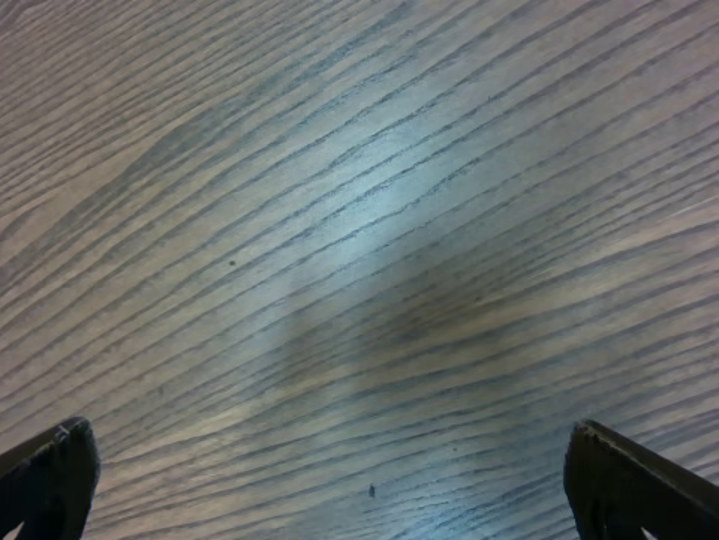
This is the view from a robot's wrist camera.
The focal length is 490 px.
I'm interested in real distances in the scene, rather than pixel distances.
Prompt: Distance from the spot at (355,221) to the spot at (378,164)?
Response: 2.4 cm.

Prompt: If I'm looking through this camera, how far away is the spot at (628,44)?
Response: 18.2 cm.

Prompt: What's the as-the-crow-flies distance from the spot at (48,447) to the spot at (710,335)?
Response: 20.9 cm.

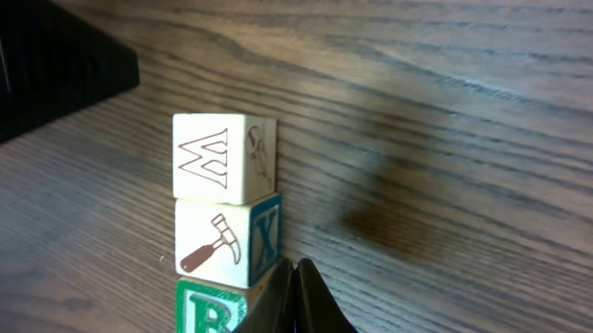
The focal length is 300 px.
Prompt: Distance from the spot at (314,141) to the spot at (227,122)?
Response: 3.7 cm.

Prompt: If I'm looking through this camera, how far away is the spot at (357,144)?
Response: 11.5 cm.

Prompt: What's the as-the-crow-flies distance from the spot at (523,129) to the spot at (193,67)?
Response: 13.1 cm.

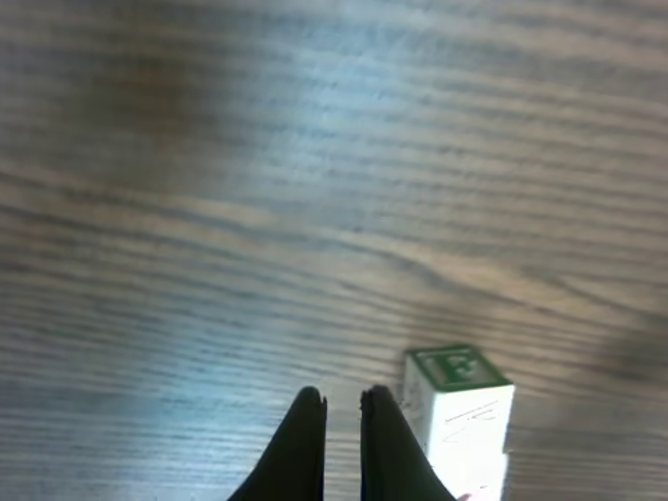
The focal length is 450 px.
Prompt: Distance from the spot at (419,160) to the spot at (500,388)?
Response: 8.4 cm.

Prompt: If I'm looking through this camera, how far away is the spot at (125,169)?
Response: 13.6 cm.

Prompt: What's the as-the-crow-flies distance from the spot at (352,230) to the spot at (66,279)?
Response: 9.3 cm.

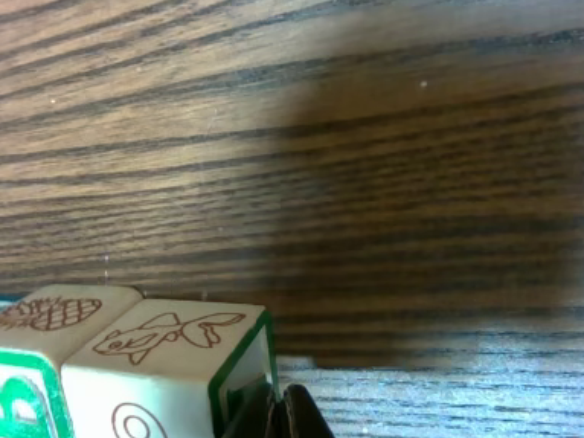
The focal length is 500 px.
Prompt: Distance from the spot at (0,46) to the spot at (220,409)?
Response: 9.0 cm.

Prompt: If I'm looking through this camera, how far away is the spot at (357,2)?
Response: 8.3 cm.

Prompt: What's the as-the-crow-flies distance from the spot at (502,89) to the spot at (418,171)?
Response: 1.9 cm.

